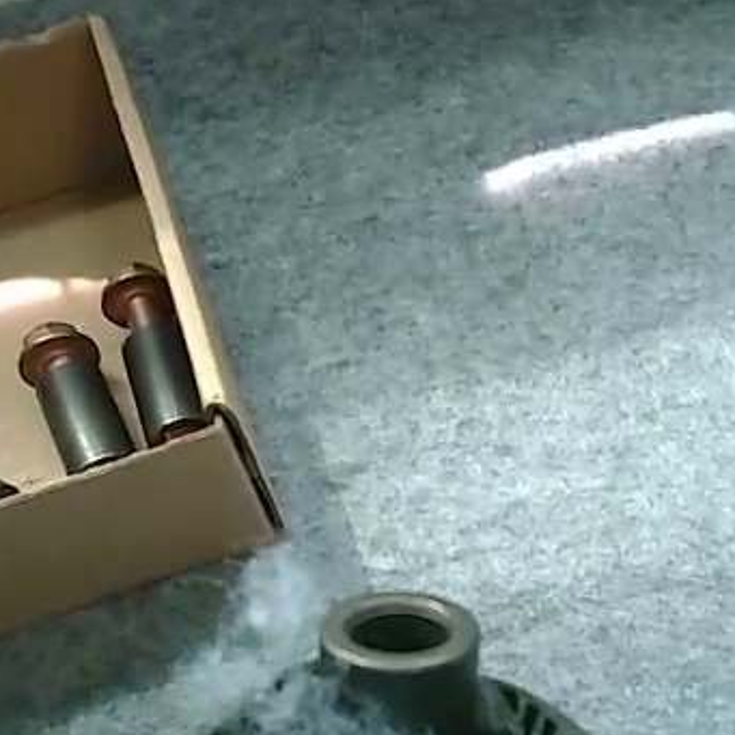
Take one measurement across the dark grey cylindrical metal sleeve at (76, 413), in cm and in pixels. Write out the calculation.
True size ~ 1.6 cm
Edges: (49, 425), (110, 399)
Apparent size = sqrt((110 - 49)**2 + (425 - 399)**2) = 66 px
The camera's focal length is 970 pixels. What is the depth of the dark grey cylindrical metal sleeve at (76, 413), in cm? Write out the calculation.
Depth = focal length * true size / apparent size = 970 * 1.6 / 66 = 23.5 cm
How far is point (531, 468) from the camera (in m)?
0.246
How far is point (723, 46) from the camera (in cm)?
32.8
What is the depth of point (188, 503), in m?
0.213
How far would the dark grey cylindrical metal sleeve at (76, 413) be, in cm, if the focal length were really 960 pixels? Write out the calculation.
Depth = focal length * true size / apparent size = 960 * 1.6 / 66 = 23.3 cm
